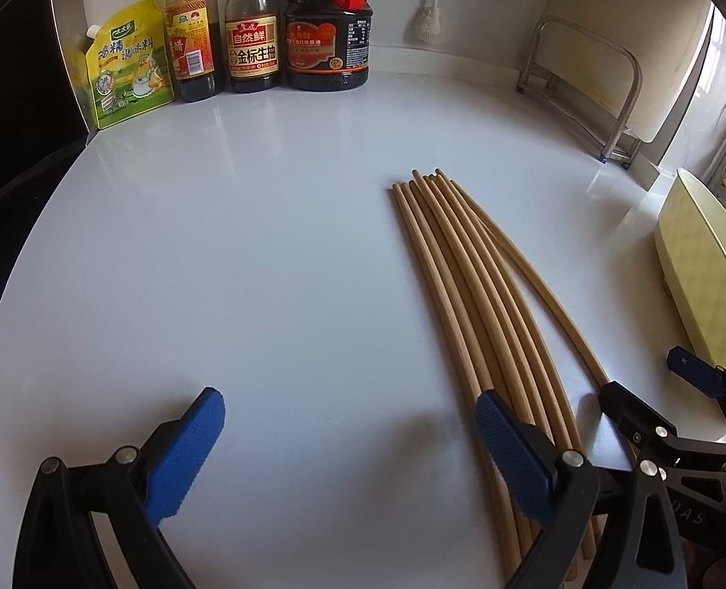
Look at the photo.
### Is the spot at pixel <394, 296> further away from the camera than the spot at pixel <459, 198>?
no

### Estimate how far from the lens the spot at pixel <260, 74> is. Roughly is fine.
I'd estimate 0.29m.

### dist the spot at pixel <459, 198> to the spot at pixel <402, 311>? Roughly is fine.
~0.09m

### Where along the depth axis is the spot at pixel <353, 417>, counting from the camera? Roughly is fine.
Estimated at 0.12m.

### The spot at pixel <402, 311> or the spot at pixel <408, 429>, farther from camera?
The more distant is the spot at pixel <402, 311>.

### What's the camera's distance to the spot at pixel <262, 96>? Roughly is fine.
The spot at pixel <262, 96> sits about 0.30m away.

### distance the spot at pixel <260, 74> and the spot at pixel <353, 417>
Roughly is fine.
~0.37m

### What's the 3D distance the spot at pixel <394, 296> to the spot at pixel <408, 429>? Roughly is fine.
Close to 0.07m.

